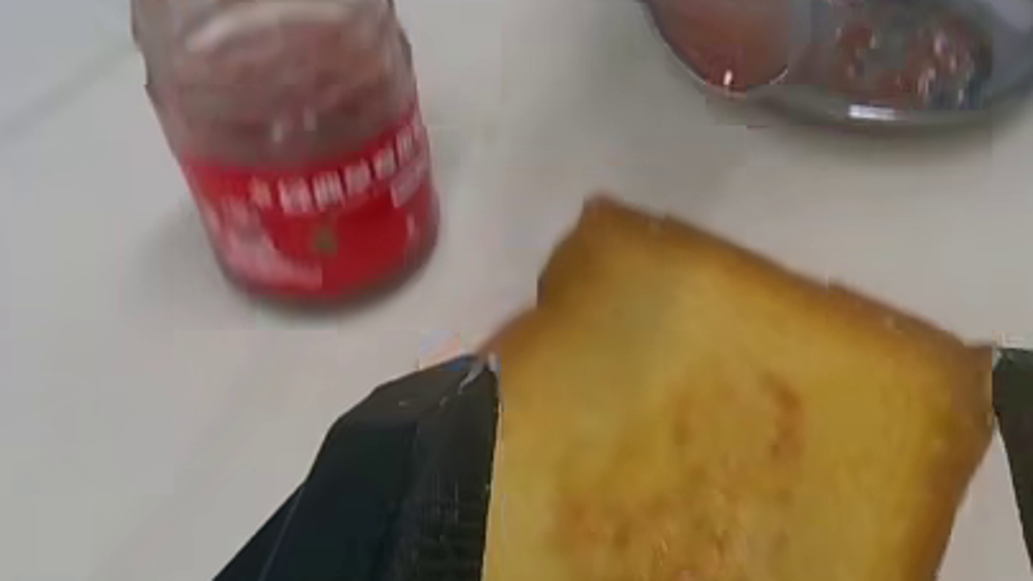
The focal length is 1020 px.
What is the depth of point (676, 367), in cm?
22.4
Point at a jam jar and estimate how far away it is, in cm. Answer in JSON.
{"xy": [264, 21], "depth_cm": 20.9}
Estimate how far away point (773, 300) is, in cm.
23.6
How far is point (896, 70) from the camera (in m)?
0.32
